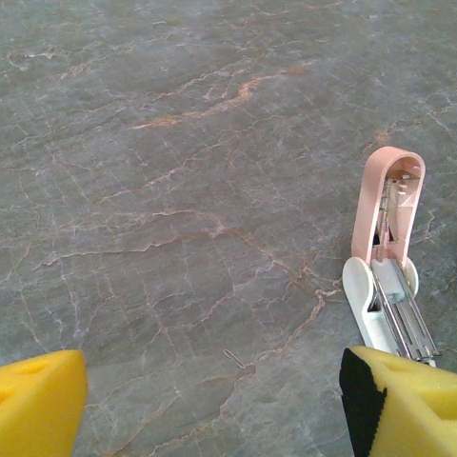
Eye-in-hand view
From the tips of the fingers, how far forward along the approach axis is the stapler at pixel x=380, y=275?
9.0 centimeters.
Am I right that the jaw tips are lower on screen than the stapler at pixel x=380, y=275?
Yes.
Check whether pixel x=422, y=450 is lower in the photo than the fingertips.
Yes.
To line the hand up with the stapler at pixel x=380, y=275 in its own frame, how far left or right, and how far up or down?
Right by 8.4 centimeters; down by 3.0 centimeters.
